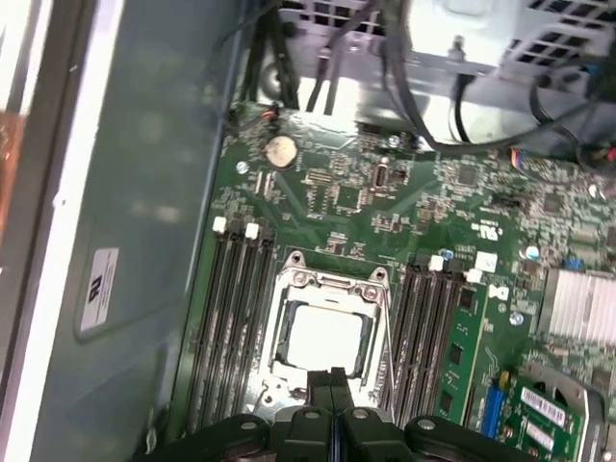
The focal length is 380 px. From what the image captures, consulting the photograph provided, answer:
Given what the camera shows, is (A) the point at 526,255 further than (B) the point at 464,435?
Yes

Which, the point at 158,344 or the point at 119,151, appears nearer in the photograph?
the point at 119,151

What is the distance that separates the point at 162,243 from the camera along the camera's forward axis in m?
0.19

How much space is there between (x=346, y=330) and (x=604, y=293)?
16.5 centimetres

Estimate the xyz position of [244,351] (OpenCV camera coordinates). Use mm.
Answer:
(-39, 75, 246)

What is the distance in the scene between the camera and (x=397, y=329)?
0.804 ft

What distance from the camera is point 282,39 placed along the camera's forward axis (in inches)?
10.21

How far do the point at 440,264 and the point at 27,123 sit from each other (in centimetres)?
20.8

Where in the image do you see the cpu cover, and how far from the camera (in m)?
(332, 281), 0.243 m

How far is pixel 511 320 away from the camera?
0.25 meters

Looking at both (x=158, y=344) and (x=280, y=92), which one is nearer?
(x=158, y=344)

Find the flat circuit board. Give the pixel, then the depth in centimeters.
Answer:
(356, 206), 25.0 centimeters

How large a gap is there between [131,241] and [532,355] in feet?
0.82

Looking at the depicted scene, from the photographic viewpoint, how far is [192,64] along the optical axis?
18.7cm

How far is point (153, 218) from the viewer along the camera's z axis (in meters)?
0.18

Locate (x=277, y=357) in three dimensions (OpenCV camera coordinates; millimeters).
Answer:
(-18, 79, 245)

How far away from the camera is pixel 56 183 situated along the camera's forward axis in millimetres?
101

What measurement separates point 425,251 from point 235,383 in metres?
0.15

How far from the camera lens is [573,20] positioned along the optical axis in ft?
0.68
